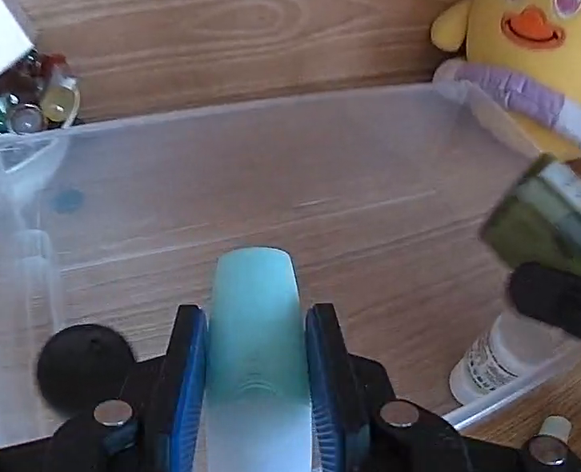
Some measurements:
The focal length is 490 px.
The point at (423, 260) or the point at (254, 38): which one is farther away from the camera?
the point at (254, 38)

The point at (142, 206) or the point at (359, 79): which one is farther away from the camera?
the point at (359, 79)

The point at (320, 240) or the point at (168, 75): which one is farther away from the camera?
the point at (168, 75)

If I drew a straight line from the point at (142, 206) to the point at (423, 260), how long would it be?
0.154 meters

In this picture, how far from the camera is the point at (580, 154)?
0.302 meters

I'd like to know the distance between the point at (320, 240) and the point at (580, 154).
0.201 meters

